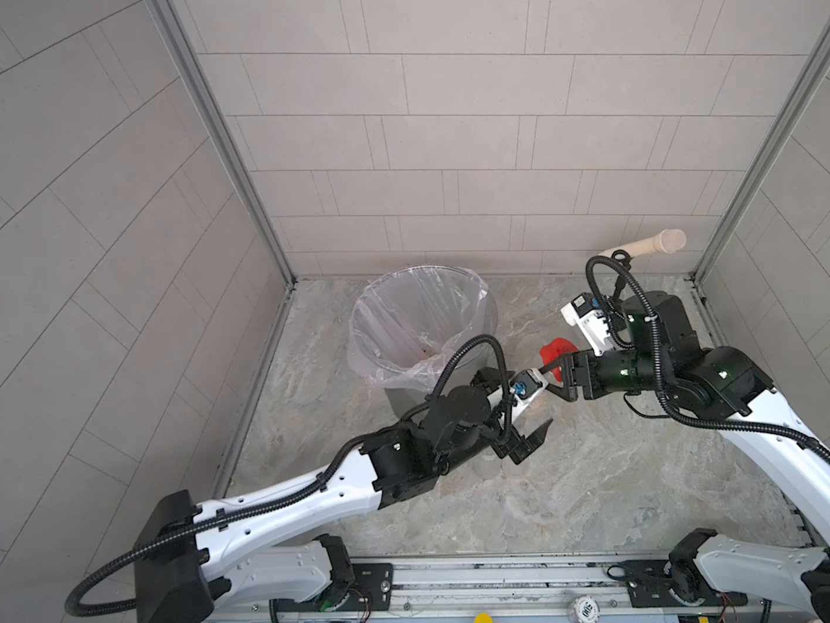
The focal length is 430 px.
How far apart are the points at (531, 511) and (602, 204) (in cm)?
73.5
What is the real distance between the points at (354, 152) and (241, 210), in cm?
32.2
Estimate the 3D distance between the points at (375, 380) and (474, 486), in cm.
31.2
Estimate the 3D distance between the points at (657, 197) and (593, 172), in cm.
18.9
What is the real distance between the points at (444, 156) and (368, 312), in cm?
42.1
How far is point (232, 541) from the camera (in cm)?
41.3
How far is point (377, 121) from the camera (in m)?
0.92
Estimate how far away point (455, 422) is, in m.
0.49
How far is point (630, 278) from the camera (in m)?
0.50
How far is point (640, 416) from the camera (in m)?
0.59
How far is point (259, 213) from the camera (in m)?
1.06
